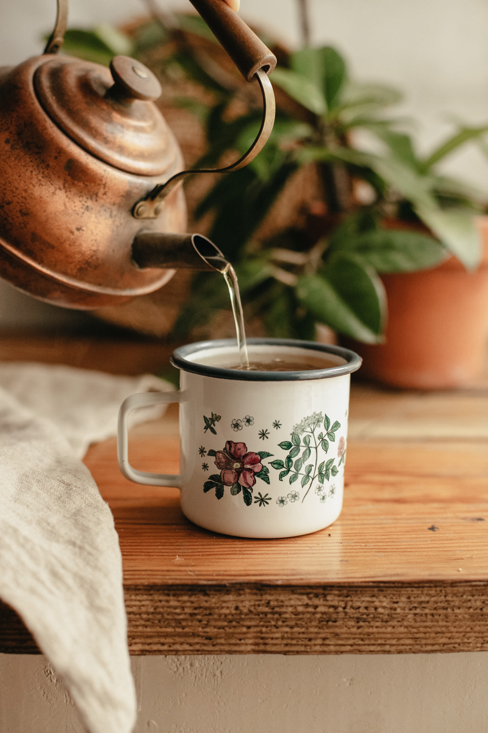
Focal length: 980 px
What gripper opening do I need for the white enamel mug at (257, 437)? Roughly is fine.
The physical width of the white enamel mug at (257, 437) comes out to 9 cm.
What gripper opening do I need for the green plant leaf at (393, 249)? Roughly is fine.
The physical width of the green plant leaf at (393, 249) comes out to 3 cm.
how far the black mug rim at (265, 377) from the white enamel mug at (257, 437)
Roughly is fine.
The white enamel mug at (257, 437) lies at a distance from the black mug rim at (265, 377) of about 3 cm.
What's the distance from my viewpoint to the white enamel mug at (257, 437)? Roughly is fine.
The camera is separated from the white enamel mug at (257, 437) by 45 cm.
How long does the stream of pouring water at (232, 294) measure from end to end? Roughly is fine.
Taking its longest dimension, the stream of pouring water at (232, 294) measures about 7 cm.
Roughly how long would you say the black mug rim is? Roughly is fine.
The overall length of the black mug rim works out to 9 cm.
I'm trying to figure out if the green plant leaf at (393, 249) or the kettle lid is closer to the camera. Which?
Of the green plant leaf at (393, 249) and the kettle lid, the one in front from the camera's view is the kettle lid.
The green plant leaf at (393, 249) from the stream of pouring water at (232, 294), distance? Roughly is fine.
The segment joining the green plant leaf at (393, 249) and the stream of pouring water at (232, 294) has a length of 22 cm.
